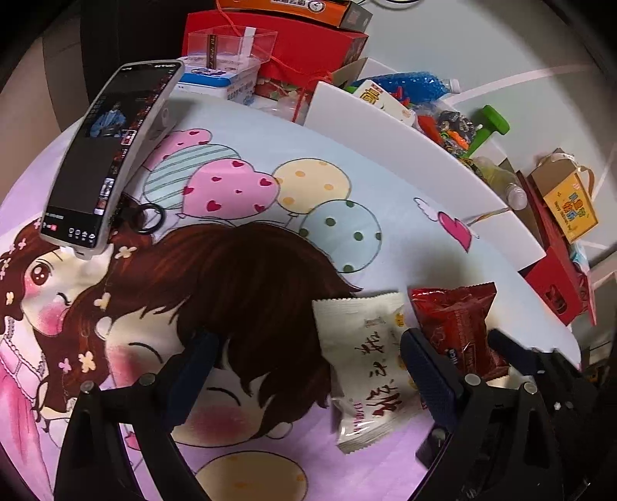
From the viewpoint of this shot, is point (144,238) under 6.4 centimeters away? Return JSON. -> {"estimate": false}
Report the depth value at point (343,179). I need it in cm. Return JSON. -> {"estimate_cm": 18.6}
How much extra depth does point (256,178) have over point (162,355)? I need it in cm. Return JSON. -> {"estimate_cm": 6.6}
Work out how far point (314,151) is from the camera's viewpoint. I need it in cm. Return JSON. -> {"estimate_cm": 19.4}
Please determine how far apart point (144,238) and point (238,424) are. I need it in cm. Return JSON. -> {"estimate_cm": 12.1}
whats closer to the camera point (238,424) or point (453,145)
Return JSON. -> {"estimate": "point (238,424)"}
